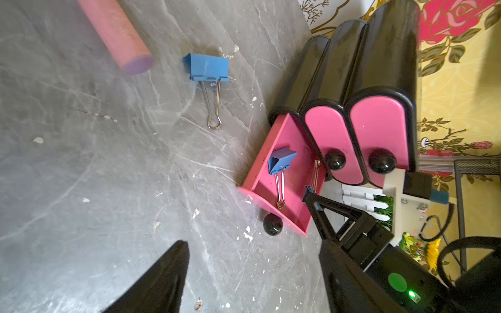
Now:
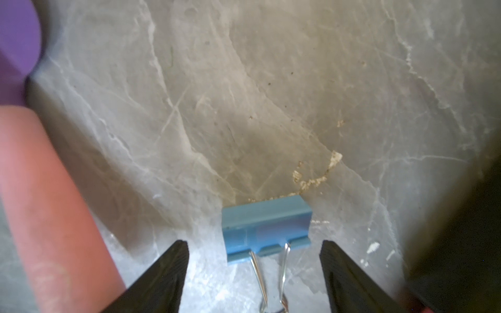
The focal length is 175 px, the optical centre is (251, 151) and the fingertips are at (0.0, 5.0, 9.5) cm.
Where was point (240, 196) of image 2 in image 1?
[195, 50]
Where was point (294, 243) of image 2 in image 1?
[222, 79]
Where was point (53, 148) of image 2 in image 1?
out of view
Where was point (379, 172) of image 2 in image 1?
[253, 62]
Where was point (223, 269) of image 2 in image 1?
[188, 89]
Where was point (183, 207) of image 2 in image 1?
[163, 43]
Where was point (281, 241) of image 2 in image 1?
[216, 77]
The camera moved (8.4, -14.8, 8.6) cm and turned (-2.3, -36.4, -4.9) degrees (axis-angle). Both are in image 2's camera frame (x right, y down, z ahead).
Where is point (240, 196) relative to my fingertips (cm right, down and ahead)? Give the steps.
Match in image 1: (195, 50)
Lens distortion: small, but non-square pixels can throw off triangulation
Estimated depth ≈ 11.2 cm
Right of the camera ≈ -0.7 cm
Down from the camera ≈ 2.7 cm
From the fingertips = (right, down, depth) - fingertips = (-0.7, 2.7, 11.2) - (0.0, 5.0, 9.5) = (-0.7, -2.3, 1.7) cm
Between the fingers? no
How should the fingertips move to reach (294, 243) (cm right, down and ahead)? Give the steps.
Match in image 1: (222, 79)
Lens distortion: small, but non-square pixels can throw off triangulation
Estimated depth ≈ 10.2 cm
Right of the camera ≈ 2.5 cm
Down from the camera ≈ 5.0 cm
From the fingertips = (right, down, depth) - fingertips = (2.5, 5.0, 10.2) - (0.0, 5.0, 9.5) = (2.5, 0.0, 0.7) cm
Between the fingers? maybe
